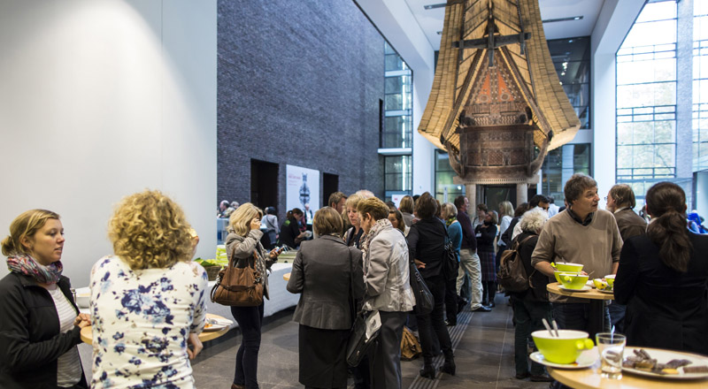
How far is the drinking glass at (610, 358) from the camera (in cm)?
166.0
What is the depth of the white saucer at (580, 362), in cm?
173.7
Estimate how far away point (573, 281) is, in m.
2.807
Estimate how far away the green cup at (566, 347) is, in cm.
171.3
